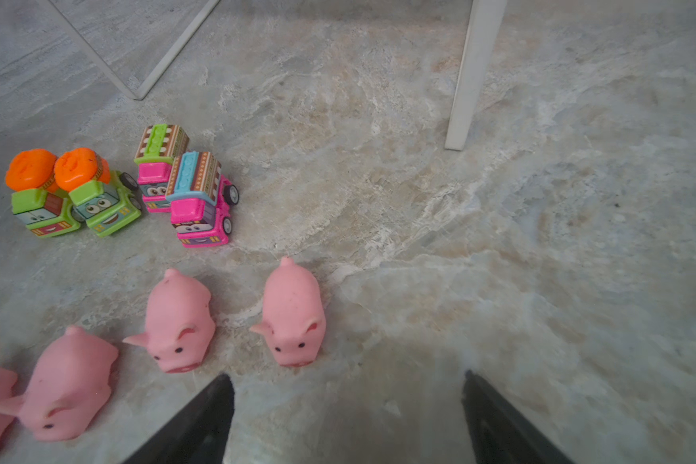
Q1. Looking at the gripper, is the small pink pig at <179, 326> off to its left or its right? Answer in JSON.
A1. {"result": "left"}

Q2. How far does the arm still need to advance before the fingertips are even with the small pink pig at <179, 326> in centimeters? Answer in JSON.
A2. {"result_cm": 4.0}

